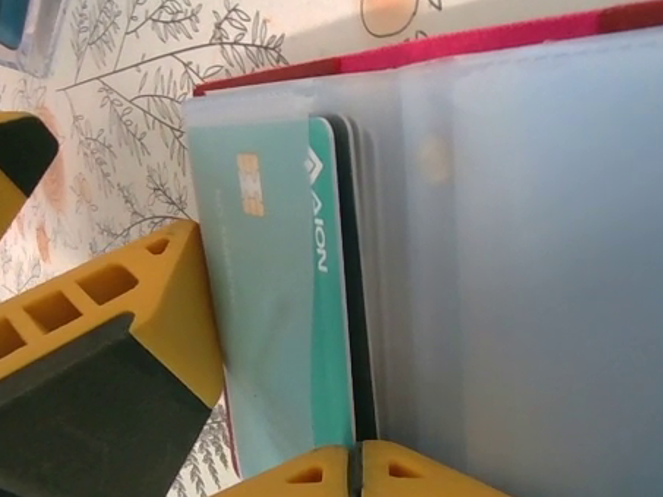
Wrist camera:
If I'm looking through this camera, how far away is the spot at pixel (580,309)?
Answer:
about 7.2 centimeters
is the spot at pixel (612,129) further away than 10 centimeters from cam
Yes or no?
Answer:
no
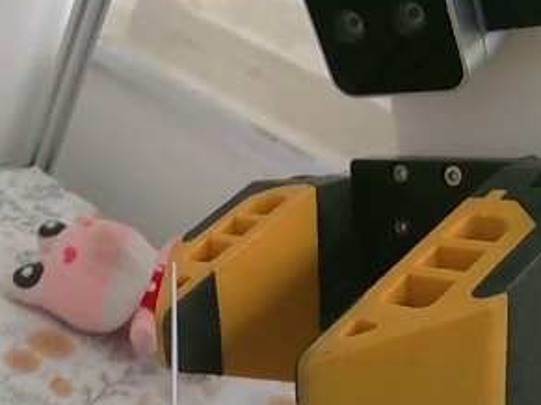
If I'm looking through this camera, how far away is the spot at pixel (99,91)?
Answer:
about 96.2 centimeters
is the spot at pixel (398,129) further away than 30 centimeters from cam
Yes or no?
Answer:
no
